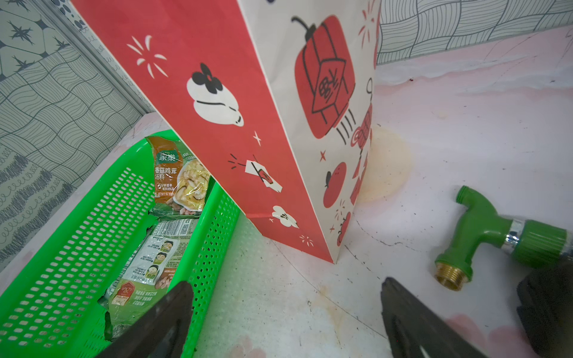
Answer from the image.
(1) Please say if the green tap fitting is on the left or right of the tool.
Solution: right
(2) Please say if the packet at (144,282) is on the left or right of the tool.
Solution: left
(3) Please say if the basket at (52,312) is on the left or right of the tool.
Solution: left
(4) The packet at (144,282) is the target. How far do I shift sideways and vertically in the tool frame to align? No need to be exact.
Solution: 19 centimetres left, 16 centimetres down
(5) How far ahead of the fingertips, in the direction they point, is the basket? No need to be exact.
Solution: 10 centimetres
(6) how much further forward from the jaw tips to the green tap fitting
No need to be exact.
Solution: 7 centimetres
